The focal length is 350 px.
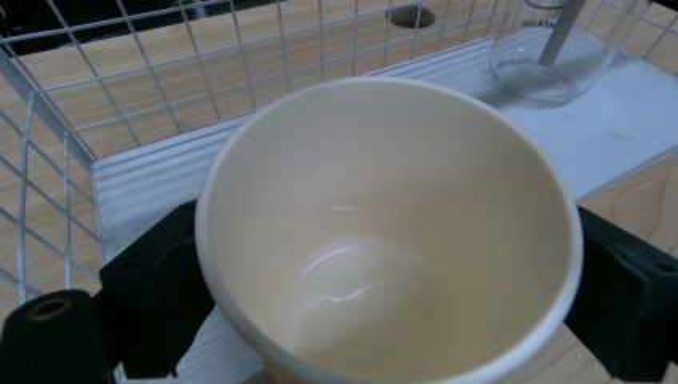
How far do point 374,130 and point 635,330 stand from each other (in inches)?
2.91

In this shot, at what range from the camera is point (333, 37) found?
0.311m

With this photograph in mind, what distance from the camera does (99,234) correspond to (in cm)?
17.5

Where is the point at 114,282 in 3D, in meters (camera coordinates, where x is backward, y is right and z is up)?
(-0.062, -0.041, -0.016)

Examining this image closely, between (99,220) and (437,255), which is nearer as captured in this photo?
(437,255)

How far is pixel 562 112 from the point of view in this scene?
0.231 meters

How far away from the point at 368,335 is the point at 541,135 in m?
0.180

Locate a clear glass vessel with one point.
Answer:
[552, 55]

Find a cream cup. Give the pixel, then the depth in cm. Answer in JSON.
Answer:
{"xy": [384, 232], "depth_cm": 13.1}

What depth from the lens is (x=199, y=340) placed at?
0.471 feet

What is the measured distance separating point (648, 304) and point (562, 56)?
0.617ft

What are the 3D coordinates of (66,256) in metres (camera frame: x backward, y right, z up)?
(-0.140, -0.111, -0.026)

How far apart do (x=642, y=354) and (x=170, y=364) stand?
90 millimetres

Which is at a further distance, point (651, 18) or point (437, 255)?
point (651, 18)

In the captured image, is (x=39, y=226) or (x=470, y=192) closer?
(x=470, y=192)

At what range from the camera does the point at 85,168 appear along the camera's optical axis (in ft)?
0.657

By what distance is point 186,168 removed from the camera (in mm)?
200

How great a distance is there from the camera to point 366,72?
27.6 cm

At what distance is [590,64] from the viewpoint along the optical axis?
0.206 metres
